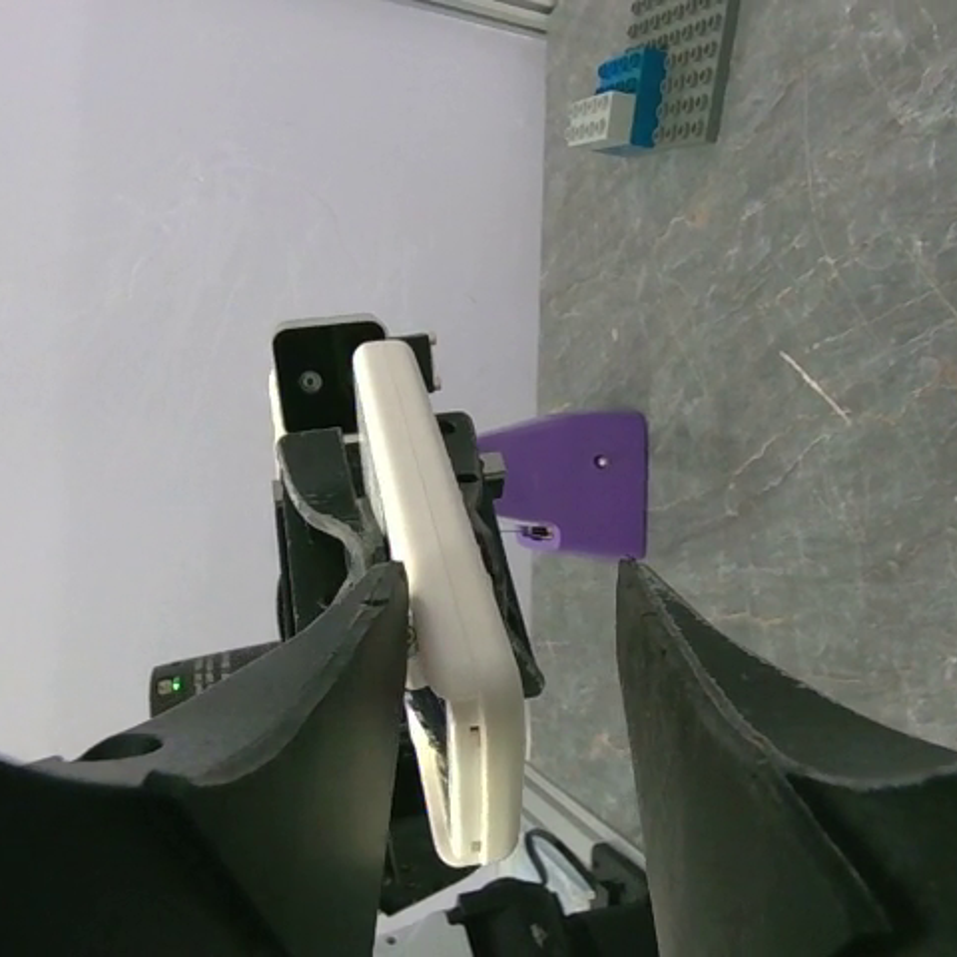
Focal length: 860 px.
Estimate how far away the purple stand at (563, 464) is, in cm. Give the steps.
Physical span ~ 9.5 cm
Endpoints: (563, 415), (563, 551)
Span in pixels = 551 - 415 = 136 px
Distance from the camera = focal length * physical span / span in pixels = 860 * 9.5 / 136 = 60.1 cm
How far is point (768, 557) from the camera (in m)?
0.492
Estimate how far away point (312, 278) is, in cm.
77.5
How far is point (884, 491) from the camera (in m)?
0.415
